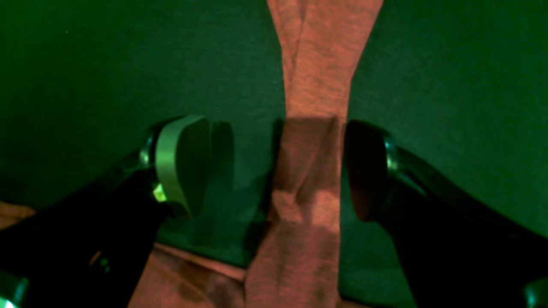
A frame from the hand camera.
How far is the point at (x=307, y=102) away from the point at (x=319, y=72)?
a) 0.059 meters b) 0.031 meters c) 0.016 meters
c
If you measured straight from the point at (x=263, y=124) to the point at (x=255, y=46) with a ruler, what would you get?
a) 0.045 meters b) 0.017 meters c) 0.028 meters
a
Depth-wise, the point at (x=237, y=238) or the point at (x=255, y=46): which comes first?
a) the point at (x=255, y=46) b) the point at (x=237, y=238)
a
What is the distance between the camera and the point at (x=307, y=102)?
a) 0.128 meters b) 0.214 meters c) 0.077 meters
a
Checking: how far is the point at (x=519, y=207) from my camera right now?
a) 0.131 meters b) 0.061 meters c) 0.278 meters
a
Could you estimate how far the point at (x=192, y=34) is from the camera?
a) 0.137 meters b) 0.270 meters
a
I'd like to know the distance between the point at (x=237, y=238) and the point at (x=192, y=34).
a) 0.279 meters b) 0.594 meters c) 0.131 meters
c
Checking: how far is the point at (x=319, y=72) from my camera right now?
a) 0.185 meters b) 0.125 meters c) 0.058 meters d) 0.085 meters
b
